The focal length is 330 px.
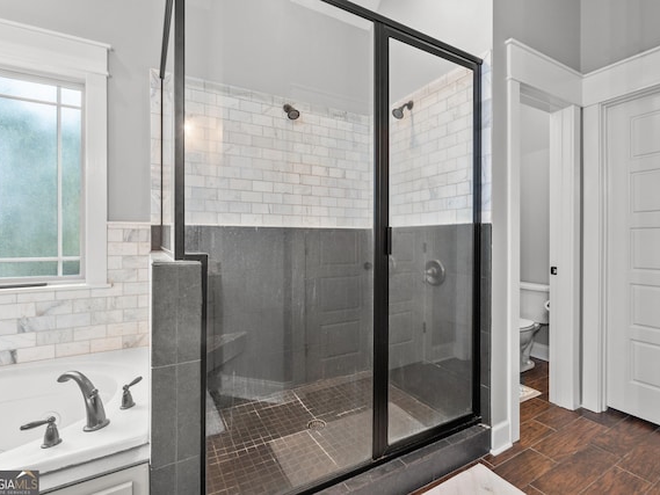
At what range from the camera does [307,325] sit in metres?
2.07

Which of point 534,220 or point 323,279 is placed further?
point 534,220

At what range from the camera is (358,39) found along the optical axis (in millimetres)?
1892

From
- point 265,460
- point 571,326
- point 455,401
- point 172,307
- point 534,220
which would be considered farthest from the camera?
point 534,220

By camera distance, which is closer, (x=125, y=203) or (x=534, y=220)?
(x=125, y=203)

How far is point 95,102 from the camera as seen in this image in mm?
2047

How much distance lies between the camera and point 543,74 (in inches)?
83.7

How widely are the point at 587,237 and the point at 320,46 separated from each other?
2272 mm

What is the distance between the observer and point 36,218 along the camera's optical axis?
2033mm

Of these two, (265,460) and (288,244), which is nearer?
(265,460)

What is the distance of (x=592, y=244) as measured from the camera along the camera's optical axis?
232 centimetres

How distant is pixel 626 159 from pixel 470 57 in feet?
4.37

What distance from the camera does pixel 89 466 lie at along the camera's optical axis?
3.65ft

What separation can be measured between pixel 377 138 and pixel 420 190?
1.40 feet

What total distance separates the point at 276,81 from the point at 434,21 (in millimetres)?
1156

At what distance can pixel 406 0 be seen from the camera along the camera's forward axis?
8.31ft

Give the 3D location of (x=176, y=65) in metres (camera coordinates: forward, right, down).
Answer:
(1.31, -0.59, -0.70)

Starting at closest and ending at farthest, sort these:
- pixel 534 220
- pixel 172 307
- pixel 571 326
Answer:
pixel 172 307 → pixel 571 326 → pixel 534 220

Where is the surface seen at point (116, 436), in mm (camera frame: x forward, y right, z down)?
(1183, -743, 659)

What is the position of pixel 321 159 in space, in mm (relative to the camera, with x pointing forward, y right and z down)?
(2183, -50, -574)

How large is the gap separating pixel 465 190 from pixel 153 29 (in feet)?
7.30

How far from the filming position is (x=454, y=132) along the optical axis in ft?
6.56

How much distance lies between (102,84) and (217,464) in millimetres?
2194
